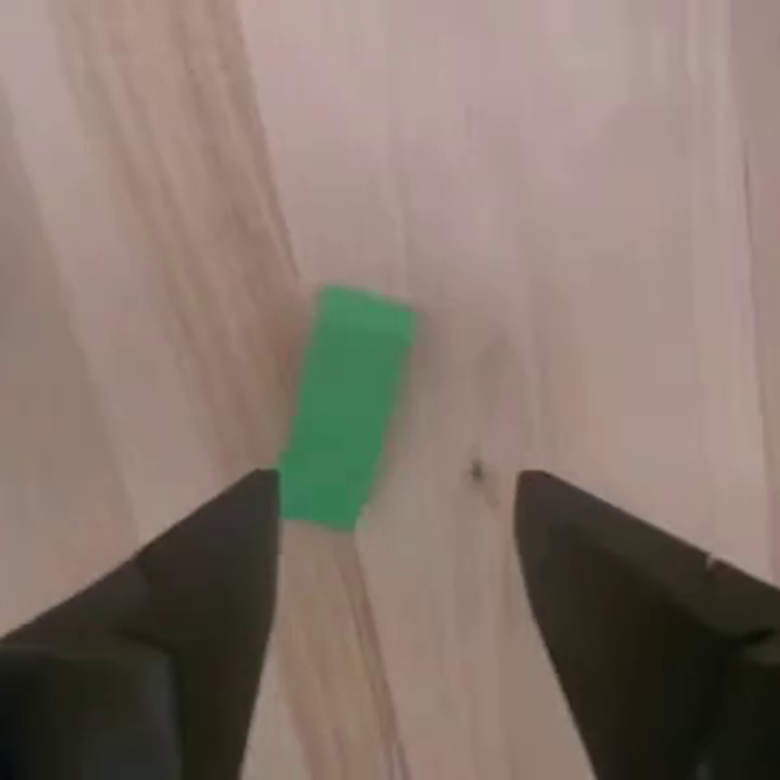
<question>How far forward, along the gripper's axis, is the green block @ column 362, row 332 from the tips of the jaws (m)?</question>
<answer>About 0.042 metres along the axis.</answer>
